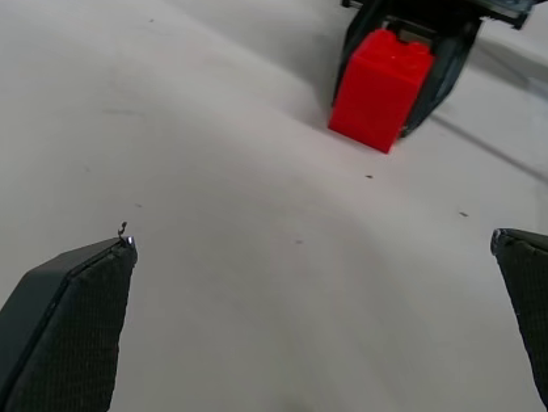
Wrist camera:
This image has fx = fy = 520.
Could you tell me how far apart the held red cube at (382, 91) and the point at (135, 36) really are? Give it in centimeters.
=> 13.7
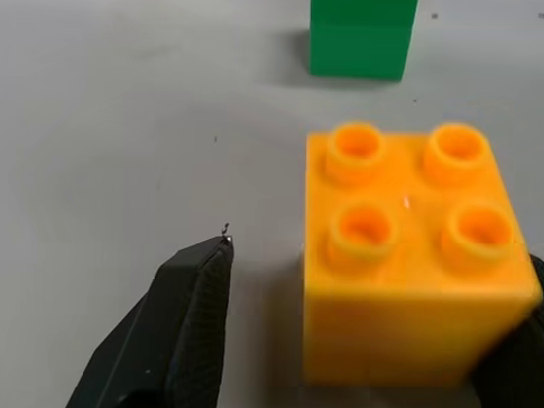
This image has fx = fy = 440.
Could you tell me how far apart the orange-yellow cube at (411, 252) and the point at (315, 38) really are? Give it in centimeters.
=> 9.9
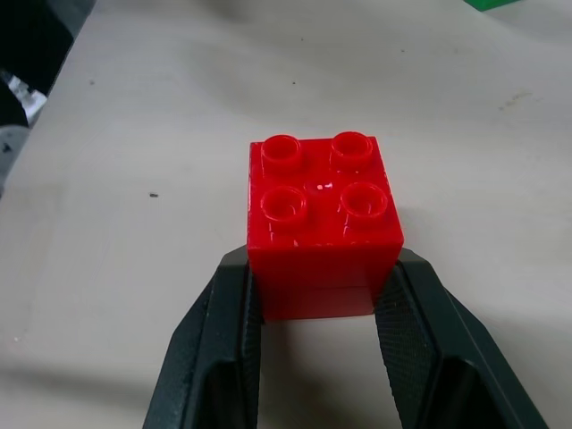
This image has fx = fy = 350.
Could you tell me how far apart the red cube at (323, 228) and the point at (66, 245) really are? Give it in centimeters.
=> 8.2
